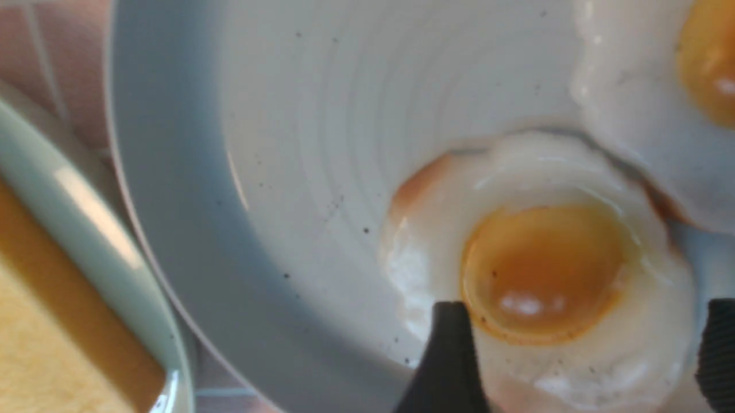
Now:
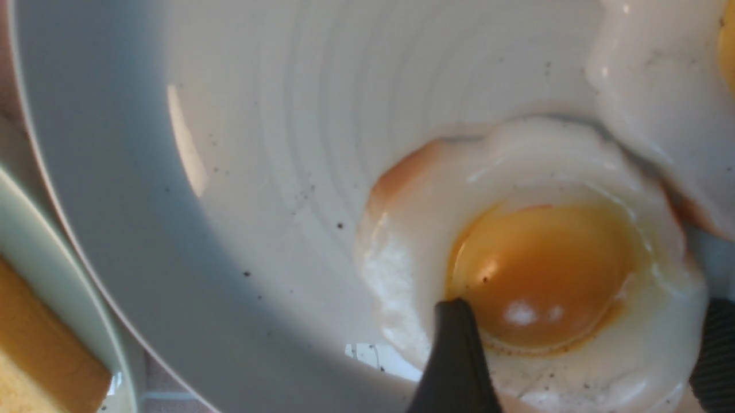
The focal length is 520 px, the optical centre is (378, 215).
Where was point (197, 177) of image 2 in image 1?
[245, 192]
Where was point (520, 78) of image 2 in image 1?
[514, 99]
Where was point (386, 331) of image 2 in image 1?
[409, 324]
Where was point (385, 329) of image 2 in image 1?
[407, 323]
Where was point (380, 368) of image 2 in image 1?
[405, 360]
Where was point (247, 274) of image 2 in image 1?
[286, 276]
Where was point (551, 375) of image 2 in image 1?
[559, 361]
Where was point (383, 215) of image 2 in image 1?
[403, 220]
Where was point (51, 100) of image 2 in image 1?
[129, 130]
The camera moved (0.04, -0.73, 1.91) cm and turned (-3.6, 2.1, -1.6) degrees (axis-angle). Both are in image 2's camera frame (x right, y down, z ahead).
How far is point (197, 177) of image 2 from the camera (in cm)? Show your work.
Match in image 1: (245, 192)
Lens distortion: small
Corrected for the turn = (245, 192) rotated by (3.6, -2.1, 1.6) degrees = (225, 155)
Disparity in x = 225 - 197 = 28 px
Pixels from centre = 225 - 378 = -153 px
Depth = (focal length · move right - pixels from centre · move ahead) / disparity = (520 · 0.04 - (-153) · 1.91) / 28 = (20.8 - (-292.23)) / 28 = 313.03 / 28 = 11.2 cm
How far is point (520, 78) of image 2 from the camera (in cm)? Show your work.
Match in image 1: (514, 99)
Lens distortion: small
Corrected for the turn = (514, 99) rotated by (3.6, -2.1, 1.6) degrees = (499, 69)
Disparity in x = 499 - 520 = -21 px
Pixels from centre = 499 - 378 = 121 px
Depth = (focal length · move right - pixels from centre · move ahead) / disparity = (520 · 0.04 - 121 · 1.91) / (-21) = (20.8 - 231.11) / (-21) = -210.31 / (-21) = 10.0 cm
